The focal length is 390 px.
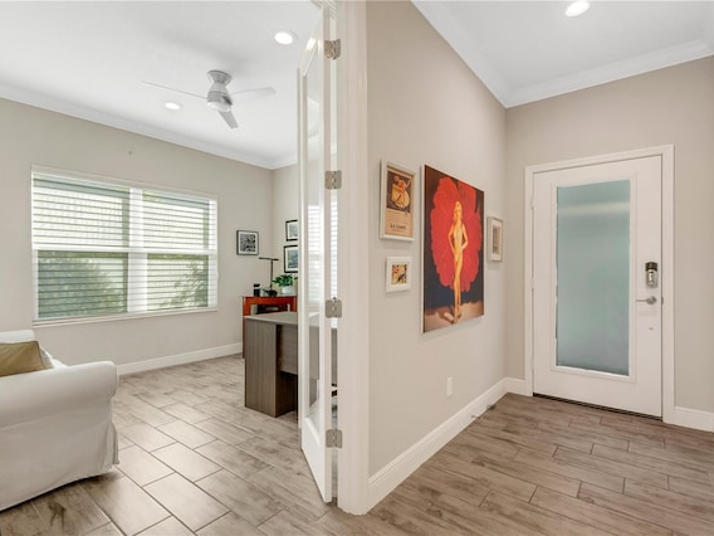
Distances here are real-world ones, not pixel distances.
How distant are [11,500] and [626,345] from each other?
426cm

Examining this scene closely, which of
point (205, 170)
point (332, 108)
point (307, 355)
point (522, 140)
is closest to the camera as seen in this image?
point (332, 108)

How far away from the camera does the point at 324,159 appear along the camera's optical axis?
203 centimetres

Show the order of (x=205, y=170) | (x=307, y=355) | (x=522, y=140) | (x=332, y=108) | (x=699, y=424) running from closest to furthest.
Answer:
(x=332, y=108)
(x=307, y=355)
(x=699, y=424)
(x=522, y=140)
(x=205, y=170)

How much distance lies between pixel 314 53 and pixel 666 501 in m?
3.18

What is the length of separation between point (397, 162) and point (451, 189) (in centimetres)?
66

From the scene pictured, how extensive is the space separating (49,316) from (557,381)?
504cm

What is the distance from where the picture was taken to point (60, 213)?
4.08 meters

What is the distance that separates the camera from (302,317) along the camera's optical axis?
2.49 meters

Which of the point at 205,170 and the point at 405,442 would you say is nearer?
the point at 405,442

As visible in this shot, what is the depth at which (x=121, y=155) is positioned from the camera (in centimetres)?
449

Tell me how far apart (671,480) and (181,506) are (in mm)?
2772

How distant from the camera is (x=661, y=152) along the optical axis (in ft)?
10.1

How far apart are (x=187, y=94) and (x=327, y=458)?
11.3 feet

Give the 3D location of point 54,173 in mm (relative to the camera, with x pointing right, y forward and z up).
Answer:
(-3068, 4004, 964)

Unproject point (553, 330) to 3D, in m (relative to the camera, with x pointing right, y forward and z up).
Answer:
(1.84, 3.56, -0.58)

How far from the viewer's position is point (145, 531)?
1.85 m

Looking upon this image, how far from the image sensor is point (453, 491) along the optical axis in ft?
6.97

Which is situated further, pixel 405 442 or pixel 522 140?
pixel 522 140

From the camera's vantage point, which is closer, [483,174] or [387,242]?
[387,242]

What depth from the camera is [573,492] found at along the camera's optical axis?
2.11 metres

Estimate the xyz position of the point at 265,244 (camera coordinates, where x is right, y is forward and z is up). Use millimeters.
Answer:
(-1441, 6166, 369)

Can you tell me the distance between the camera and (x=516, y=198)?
3.76m
